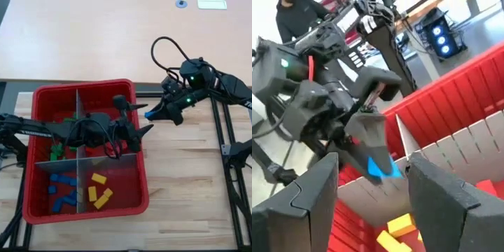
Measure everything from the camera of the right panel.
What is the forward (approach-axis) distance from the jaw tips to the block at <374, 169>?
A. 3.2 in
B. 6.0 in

B. 6.0 in

